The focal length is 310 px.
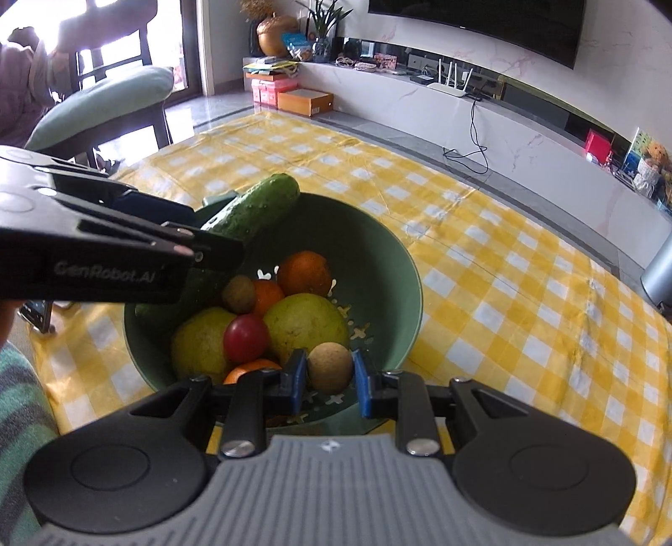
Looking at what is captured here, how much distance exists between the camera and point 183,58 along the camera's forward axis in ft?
6.154

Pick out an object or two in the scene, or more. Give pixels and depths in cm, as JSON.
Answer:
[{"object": "red tomato", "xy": [246, 338], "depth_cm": 17.3}, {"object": "bowl", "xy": [402, 286], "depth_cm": 21.4}, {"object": "small round brown fruit", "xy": [330, 368], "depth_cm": 13.6}, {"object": "cushioned chair", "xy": [105, 97], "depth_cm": 55.8}]

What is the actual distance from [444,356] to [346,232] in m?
0.133

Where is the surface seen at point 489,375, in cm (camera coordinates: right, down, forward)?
(13.5, 7.9, 23.7)

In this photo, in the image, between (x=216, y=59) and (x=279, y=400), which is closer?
(x=279, y=400)

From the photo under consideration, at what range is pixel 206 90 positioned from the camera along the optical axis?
211.8 cm

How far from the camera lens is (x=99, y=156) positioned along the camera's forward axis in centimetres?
121.4

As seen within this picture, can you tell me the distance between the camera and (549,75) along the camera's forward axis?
3.438 ft

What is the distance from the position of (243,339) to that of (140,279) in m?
0.101

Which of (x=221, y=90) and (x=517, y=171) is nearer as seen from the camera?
(x=517, y=171)

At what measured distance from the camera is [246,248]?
0.209 m

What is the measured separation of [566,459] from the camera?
0.139 ft

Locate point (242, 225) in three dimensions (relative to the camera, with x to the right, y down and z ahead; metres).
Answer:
(-0.059, -0.038, 0.200)

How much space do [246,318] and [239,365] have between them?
2.9 centimetres

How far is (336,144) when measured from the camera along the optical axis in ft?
1.672

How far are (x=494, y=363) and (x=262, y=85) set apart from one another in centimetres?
217.7

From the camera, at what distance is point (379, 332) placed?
9.25 inches
